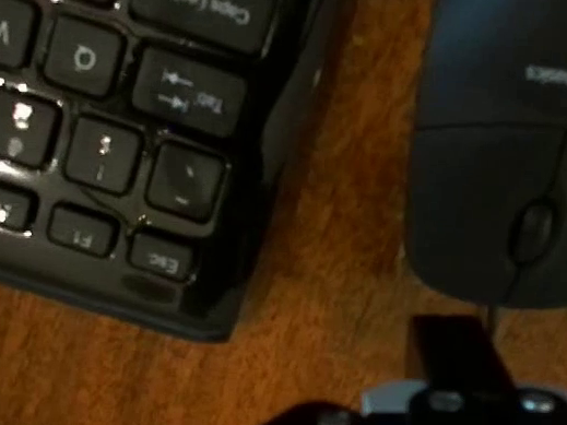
Are the camera and the keyboard seen at column 26, row 31 less than 10 cm apart?
no

Tell me the distance between the keyboard seen at column 26, row 31 and the spot at column 369, row 25. (Unit: centimetres) Answer in a sentence.
The segment joining the keyboard seen at column 26, row 31 and the spot at column 369, row 25 has a length of 7.8 cm.

Please tell me the depth of the mouse seen at column 552, row 63 as seen from the camera. (Unit: centimetres) Answer in a sentence.
The depth of the mouse seen at column 552, row 63 is 17.0 cm.

distance from camera to the spot at column 373, row 185? (Unit: centimetres) Answer in a sentence.
Relative to the camera, the spot at column 373, row 185 sits at a depth of 20.5 cm.

quick q: the spot at column 161, row 196 under 44 cm from the cam?
yes

Please report the distance between the lens and the spot at column 107, row 98. (Unit: centimetres) Answer in a sentence.
The spot at column 107, row 98 sits 17.9 cm from the camera.

need distance the spot at column 45, row 220 to the mouse seen at column 552, row 63
(Unit: centimetres) Answer in a sentence.
The spot at column 45, row 220 and the mouse seen at column 552, row 63 sit about 11.6 cm from each other.

please estimate depth for the spot at column 559, row 211
(Unit: centimetres) Answer in a sentence.
The depth at the spot at column 559, row 211 is 18.1 cm.

